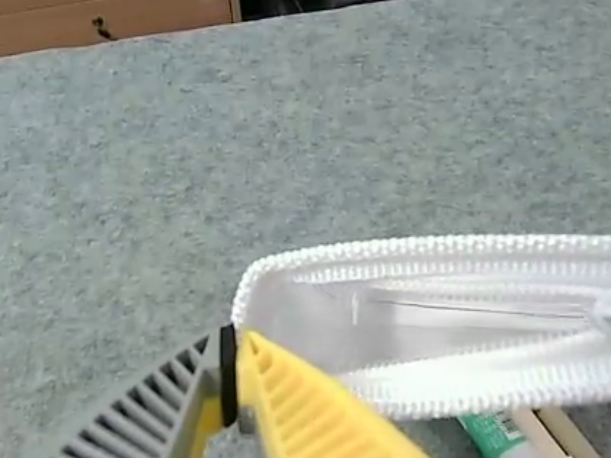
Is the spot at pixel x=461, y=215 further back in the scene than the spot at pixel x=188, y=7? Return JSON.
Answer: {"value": false}
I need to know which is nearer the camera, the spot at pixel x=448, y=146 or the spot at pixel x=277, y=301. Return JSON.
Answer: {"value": "spot at pixel x=277, y=301"}
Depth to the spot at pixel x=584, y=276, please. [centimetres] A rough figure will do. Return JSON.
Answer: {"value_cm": 14}
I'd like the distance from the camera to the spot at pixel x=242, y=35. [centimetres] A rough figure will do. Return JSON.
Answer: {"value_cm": 51}
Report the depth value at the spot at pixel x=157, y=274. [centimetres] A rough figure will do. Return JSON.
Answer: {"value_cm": 37}
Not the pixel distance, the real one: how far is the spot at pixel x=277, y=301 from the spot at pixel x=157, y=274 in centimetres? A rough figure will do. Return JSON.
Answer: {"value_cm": 23}
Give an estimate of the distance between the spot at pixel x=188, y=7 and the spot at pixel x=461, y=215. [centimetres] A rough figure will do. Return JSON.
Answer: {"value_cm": 102}
